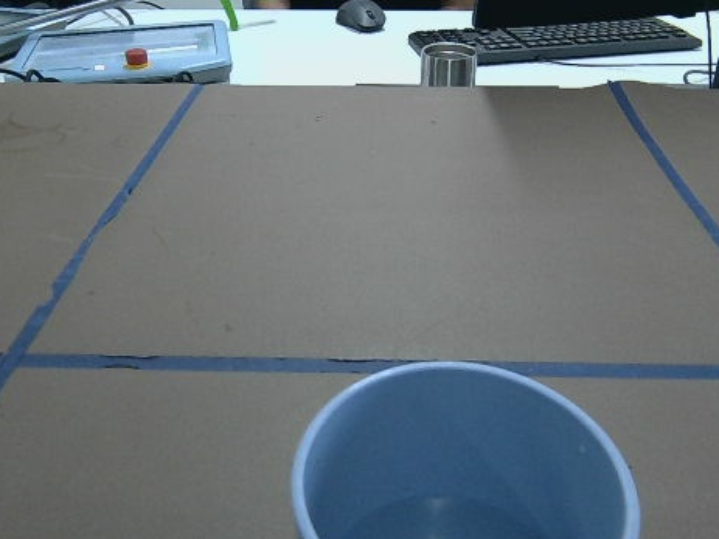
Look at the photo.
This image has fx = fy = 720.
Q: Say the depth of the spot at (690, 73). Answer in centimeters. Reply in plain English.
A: Roughly 101.9 cm.
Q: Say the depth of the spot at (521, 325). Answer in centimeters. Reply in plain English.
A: Roughly 38.4 cm.
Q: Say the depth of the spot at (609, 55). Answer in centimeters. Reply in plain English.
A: Roughly 110.0 cm.
